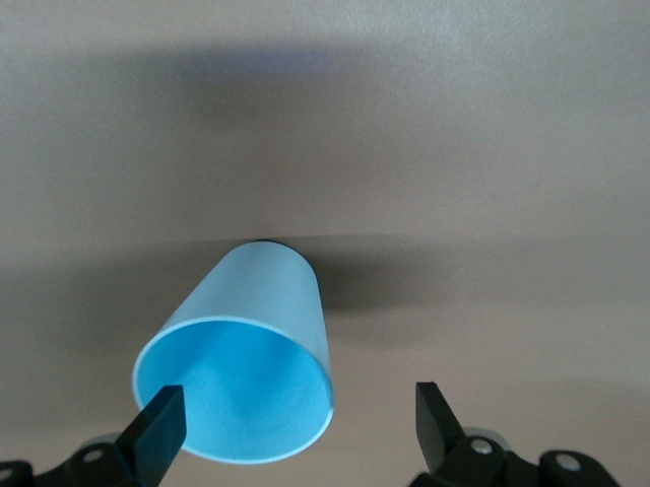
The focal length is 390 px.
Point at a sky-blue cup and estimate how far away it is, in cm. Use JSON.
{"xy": [242, 344], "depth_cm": 21.4}
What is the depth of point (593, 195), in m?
0.19
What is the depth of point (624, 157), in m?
0.18
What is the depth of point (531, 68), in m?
0.17
